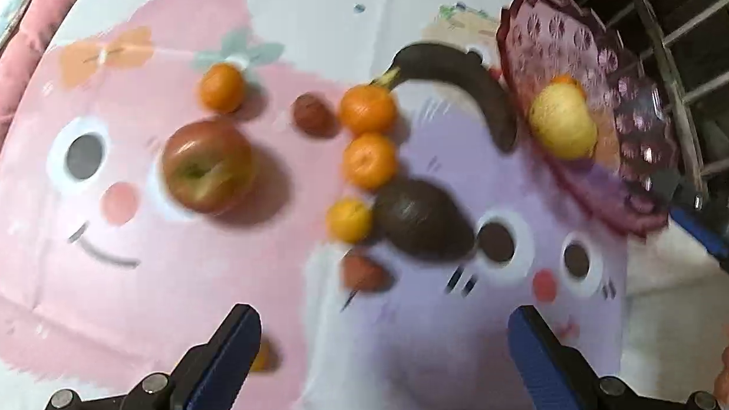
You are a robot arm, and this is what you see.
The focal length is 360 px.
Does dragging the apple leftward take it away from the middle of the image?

yes

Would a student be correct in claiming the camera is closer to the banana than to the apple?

no

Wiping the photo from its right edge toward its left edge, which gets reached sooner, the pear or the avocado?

the pear

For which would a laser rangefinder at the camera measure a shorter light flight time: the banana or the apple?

the apple

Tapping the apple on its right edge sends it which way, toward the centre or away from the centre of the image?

away from the centre

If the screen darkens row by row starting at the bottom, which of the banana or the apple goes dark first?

the apple

